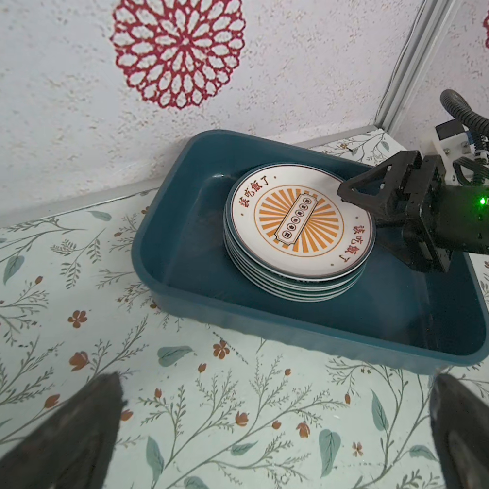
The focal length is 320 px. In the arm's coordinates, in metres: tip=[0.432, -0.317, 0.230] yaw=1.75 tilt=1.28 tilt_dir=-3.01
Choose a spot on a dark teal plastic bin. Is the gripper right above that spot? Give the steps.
Dark teal plastic bin: at (410, 320)
Going straight down, the gripper lands: below the image
Error right in the image ~ 0.204 m
Error up in the image ~ 0.156 m
Image right, in the arm's axes = (cos(yaw), sin(yaw)) = (cos(1.75), sin(1.75)) = (-0.178, 0.984)
Image up, in the arm's axes = (-sin(yaw), cos(yaw)) = (-0.984, -0.178)
Move = error right * image right + error up * image up = 0.204 * (-0.178, 0.984) + 0.156 * (-0.984, -0.178) = (-0.190, 0.173) m
Goal = tip + move = (0.432, -0.317) + (-0.190, 0.173) = (0.242, -0.144) m
Length of the move = sqrt((-0.190)**2 + 0.173**2) = 0.257 m
Lined up (within 0.02 m)? 0.257 >= 0.02, so no
